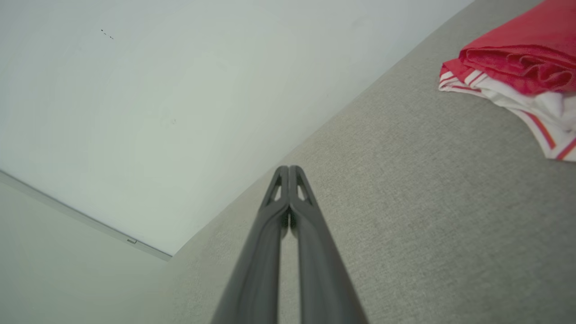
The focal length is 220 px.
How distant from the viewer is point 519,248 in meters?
0.128

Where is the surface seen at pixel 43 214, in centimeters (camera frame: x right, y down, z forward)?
(-97.7, 22.9, 83.6)

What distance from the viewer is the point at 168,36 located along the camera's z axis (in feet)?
1.851

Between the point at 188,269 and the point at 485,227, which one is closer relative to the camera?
the point at 485,227

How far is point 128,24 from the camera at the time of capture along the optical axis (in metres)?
0.556

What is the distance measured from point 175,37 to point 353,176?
579 mm

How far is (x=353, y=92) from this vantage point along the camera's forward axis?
0.613 m

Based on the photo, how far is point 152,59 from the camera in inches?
23.44

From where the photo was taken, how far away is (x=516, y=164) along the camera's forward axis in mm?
155

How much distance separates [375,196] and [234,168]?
0.603 meters

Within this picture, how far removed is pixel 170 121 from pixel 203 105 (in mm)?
128

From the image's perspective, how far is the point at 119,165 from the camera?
0.789 meters

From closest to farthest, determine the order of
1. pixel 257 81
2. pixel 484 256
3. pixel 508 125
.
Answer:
pixel 484 256 → pixel 508 125 → pixel 257 81

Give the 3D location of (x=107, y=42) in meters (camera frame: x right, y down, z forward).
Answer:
(-0.487, -0.312, 0.580)

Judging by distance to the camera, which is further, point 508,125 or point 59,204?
point 59,204

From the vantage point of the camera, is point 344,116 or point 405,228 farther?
point 344,116

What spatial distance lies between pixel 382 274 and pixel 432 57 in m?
0.309

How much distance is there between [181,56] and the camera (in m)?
0.587

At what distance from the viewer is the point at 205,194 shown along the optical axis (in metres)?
0.836

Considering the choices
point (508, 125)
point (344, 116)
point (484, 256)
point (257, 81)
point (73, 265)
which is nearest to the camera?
point (484, 256)

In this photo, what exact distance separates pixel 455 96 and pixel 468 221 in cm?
14.6

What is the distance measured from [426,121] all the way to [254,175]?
60.7 centimetres

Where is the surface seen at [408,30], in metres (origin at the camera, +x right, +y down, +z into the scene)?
(0.296, -0.311, 0.529)
